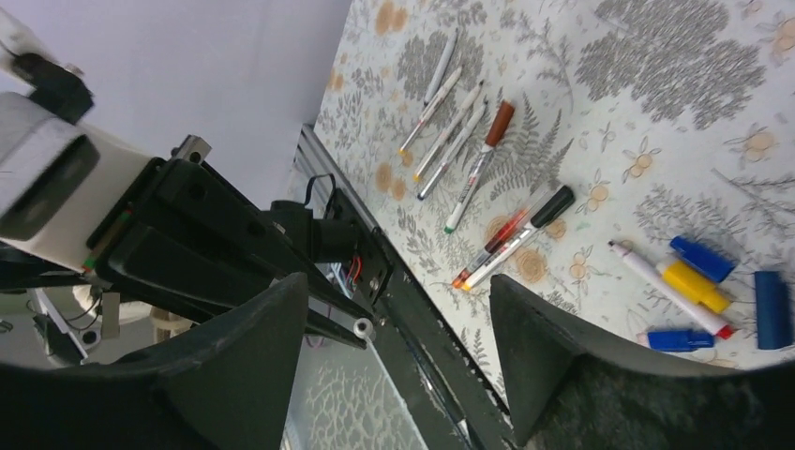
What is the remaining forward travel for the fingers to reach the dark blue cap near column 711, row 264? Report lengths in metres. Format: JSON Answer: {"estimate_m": 0.051}
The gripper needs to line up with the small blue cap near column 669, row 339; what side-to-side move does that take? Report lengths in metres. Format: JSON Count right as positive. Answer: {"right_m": 0.167}
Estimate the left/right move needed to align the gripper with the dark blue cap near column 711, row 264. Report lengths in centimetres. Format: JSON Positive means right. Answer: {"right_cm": 17.9}
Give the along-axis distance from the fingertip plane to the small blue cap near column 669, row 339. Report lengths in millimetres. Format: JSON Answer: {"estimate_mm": 25}
